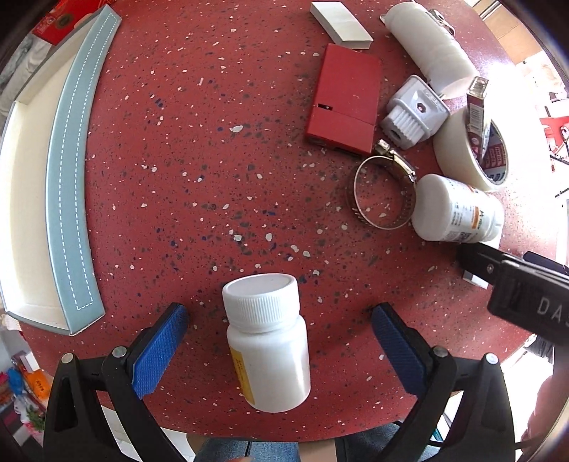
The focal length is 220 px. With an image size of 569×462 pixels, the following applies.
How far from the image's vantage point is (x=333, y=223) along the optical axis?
0.12 m

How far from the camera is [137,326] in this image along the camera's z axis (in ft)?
0.43
